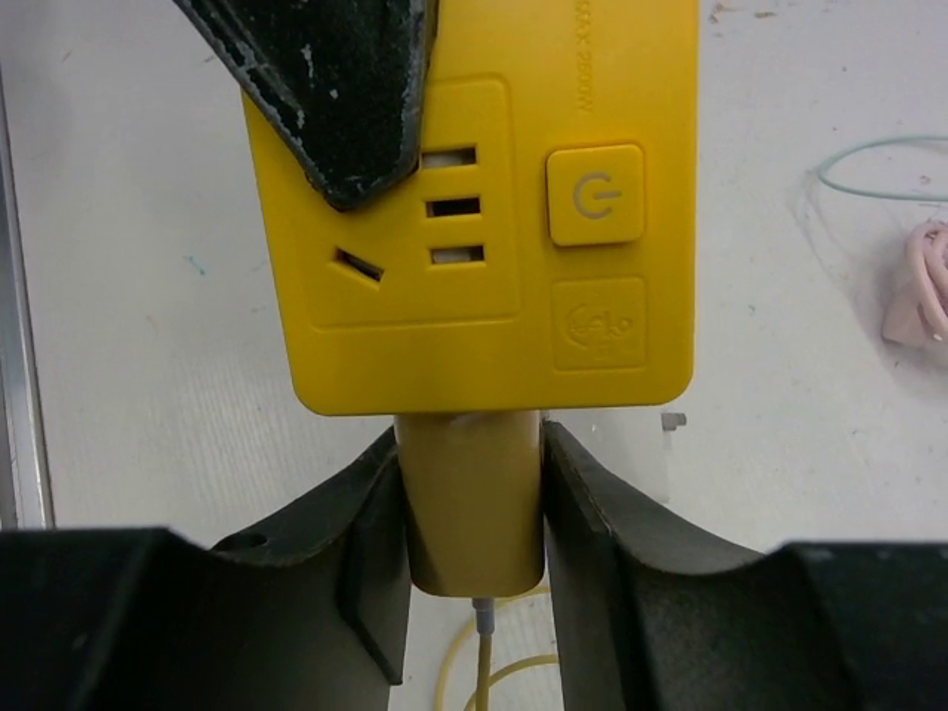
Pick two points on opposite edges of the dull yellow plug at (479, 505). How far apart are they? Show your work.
Real size: about 2.6 cm
Edges: (408, 508), (540, 504)
Size in the image = sqrt((540 - 408)^2 + (508 - 504)^2) = 132 px
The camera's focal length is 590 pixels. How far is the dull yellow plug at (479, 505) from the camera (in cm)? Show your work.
Distance from the camera = focal length * real size / size in the image = 590 * 2.6 / 132 = 11.6 cm
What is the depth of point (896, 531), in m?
0.300
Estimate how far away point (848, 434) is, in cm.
31.4
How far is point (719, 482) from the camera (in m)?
0.298
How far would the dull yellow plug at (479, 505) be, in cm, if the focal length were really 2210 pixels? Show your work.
Distance from the camera = focal length * real size / size in the image = 2210 * 2.6 / 132 = 43.5 cm
